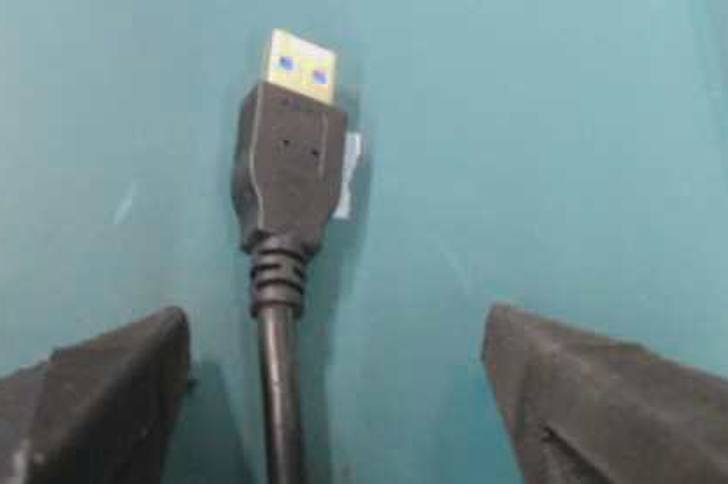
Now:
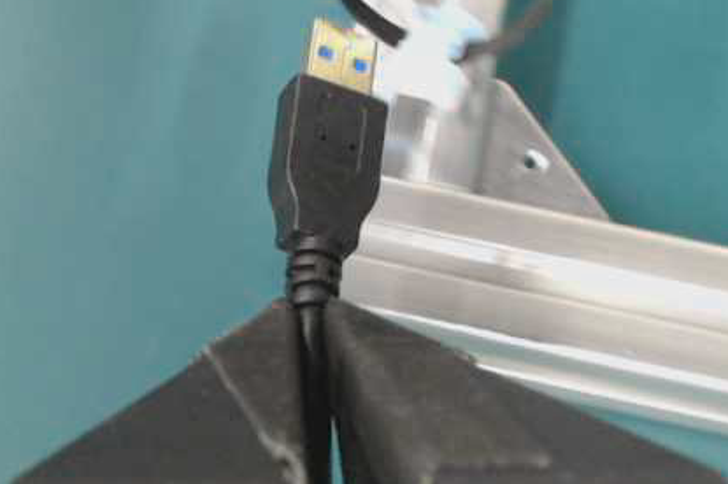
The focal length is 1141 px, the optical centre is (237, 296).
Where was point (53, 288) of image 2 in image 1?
out of view
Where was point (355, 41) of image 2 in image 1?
moved
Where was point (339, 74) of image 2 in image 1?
moved
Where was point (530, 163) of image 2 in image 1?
out of view
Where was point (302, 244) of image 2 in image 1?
moved
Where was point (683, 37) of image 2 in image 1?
out of view
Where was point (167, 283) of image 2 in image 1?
out of view
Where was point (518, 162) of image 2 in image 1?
out of view
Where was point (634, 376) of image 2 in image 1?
out of view
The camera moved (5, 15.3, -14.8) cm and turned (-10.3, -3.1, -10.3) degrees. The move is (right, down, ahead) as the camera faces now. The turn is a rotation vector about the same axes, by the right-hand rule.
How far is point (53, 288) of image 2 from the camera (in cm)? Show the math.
Match in image 1: out of view, so can't triangulate
Depth ~ 25.1 cm
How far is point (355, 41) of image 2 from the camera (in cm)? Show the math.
Match in image 1: it moved, so can't triangulate
Depth ~ 17.0 cm
